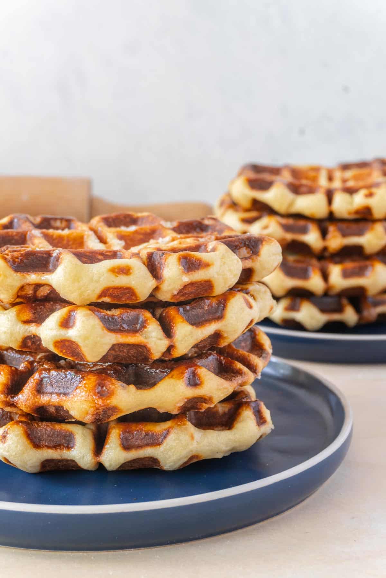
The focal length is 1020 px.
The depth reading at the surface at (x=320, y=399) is 57.7 cm.
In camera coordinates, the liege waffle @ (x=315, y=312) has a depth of 73.6 cm.
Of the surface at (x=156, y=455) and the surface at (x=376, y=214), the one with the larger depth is the surface at (x=376, y=214).
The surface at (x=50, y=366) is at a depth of 49.8 cm.
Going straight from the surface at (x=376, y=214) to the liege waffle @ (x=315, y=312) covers 8.5 cm.
